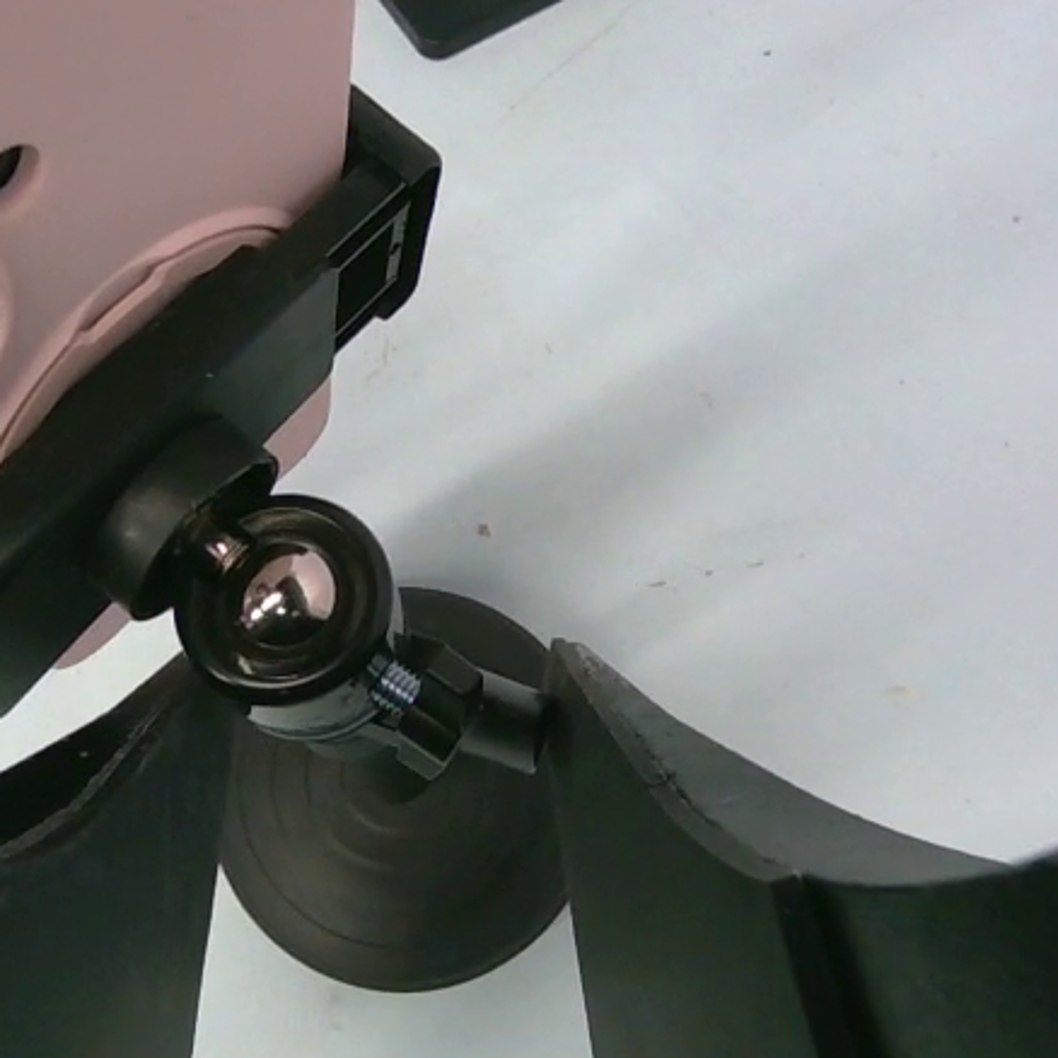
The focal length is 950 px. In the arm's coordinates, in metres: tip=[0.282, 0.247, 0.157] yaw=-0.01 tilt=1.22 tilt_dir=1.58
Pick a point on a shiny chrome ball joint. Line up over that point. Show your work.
Shiny chrome ball joint: at (278, 600)
Spot straight below the gripper: (389, 663)
Error right in the image ≈ -0.012 m
Error up in the image ≈ 0.000 m
Image right, in the arm's axes = (cos(yaw), sin(yaw)) = (cos(-0.01), sin(-0.01)) = (1.000, -0.010)
Image up, in the arm's axes = (-sin(yaw), cos(yaw)) = (0.010, 1.000)
Move = error right * image right + error up * image up = -0.012 * (1.000, -0.010) + 0.000 * (0.010, 1.000) = (-0.012, 0.000) m
Target = tip + move = (0.282, 0.247) + (-0.012, 0.000) = (0.270, 0.247) m
Length of the move = sqrt((-0.012)^2 + 0.000^2) = 0.012 m
Lined up before moving (within 0.02 m)? 0.012 < 0.02, so yes
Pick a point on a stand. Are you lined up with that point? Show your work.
Stand: at (387, 897)
Spot straight below the gripper: (389, 663)
Error right in the image ≈ -0.008 m
Error up in the image ≈ -0.037 m
Image right, in the arm's axes = (cos(yaw), sin(yaw)) = (cos(-0.01), sin(-0.01)) = (1.000, -0.010)
Image up, in the arm's axes = (-sin(yaw), cos(yaw)) = (0.010, 1.000)
Move = error right * image right + error up * image up = -0.008 * (1.000, -0.010) + (-0.037) * (0.010, 1.000) = (-0.008, -0.037) m
Target = tip + move = (0.282, 0.247) + (-0.008, -0.037) = (0.274, 0.210) m
Length of the move = sqrt((-0.008)^2 + (-0.037)^2) = 0.038 m
Lined up (within 0.02 m)? 0.038 >= 0.02, so no
